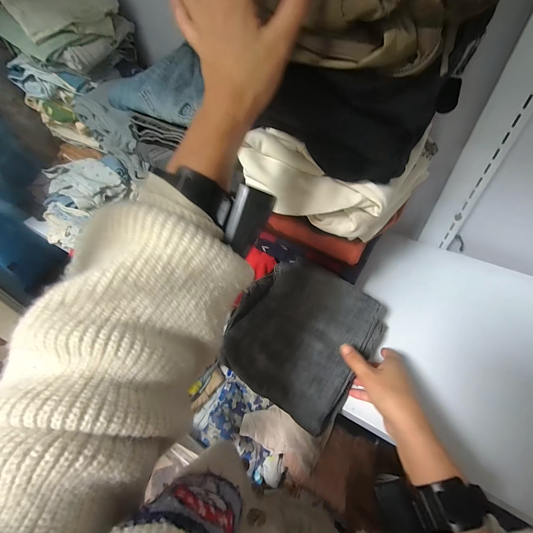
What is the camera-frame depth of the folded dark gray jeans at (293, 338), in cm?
43.2
